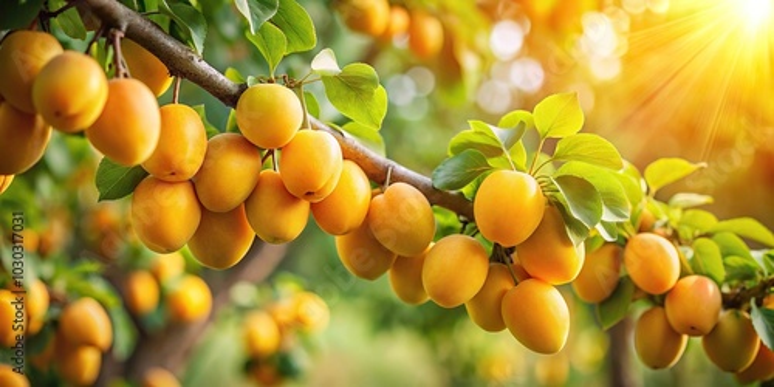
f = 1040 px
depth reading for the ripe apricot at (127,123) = 0.51 m
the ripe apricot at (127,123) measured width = 0.04 m
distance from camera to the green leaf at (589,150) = 0.64 m
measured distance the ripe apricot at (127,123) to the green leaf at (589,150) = 0.28 m
